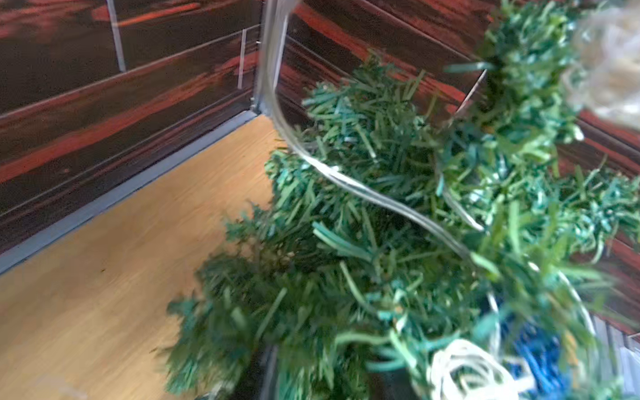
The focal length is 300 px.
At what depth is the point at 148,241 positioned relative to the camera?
40.4 centimetres

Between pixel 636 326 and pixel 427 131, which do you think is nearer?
pixel 427 131

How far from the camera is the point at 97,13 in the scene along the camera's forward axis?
0.293 meters

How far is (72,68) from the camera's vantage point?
30.3 centimetres

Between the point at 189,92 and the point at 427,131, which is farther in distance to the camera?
the point at 189,92

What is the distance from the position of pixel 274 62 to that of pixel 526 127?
0.562m

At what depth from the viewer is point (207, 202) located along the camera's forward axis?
0.465 metres

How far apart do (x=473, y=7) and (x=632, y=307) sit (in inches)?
20.49

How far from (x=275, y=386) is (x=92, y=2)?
368mm

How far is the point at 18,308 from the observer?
32.3 centimetres

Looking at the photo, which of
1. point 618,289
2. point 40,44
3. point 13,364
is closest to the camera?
point 40,44

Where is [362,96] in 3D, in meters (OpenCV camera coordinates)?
(0.020, -0.046, 0.140)

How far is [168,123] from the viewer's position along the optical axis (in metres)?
0.464

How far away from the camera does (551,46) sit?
0.083 m

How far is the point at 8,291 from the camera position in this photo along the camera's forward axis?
1.080 feet

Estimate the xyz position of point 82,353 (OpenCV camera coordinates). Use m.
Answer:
(-0.245, 0.147, 0.316)

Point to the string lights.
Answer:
[479, 398]

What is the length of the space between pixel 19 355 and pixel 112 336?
7.7 cm
